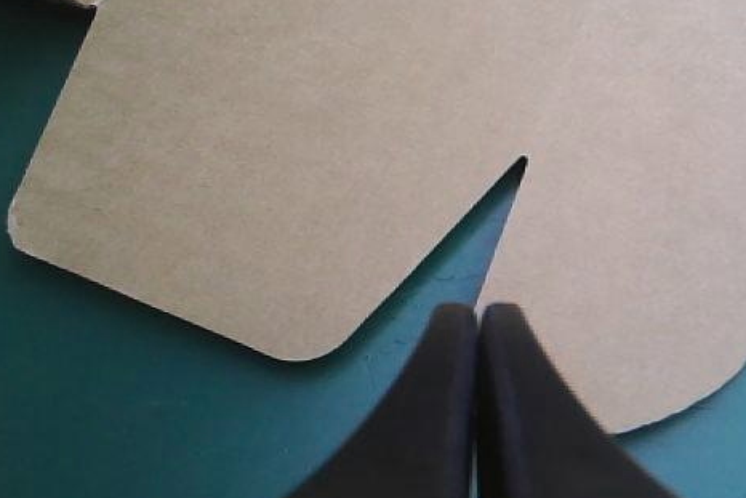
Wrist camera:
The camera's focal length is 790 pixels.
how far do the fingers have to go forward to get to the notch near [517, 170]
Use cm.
about 16.0 cm
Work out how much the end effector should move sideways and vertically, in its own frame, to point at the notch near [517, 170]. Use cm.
right 1.6 cm; down 3.3 cm
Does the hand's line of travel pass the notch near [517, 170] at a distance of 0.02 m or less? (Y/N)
N
